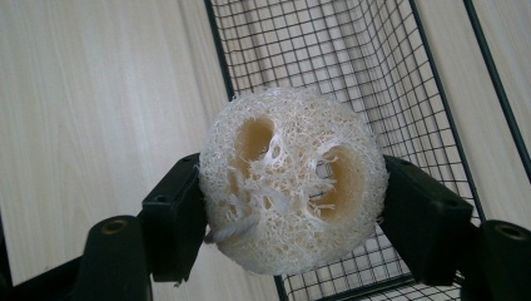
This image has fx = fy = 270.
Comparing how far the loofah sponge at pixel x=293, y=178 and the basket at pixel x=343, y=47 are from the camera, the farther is the basket.
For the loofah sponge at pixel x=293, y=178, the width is 53 millimetres.
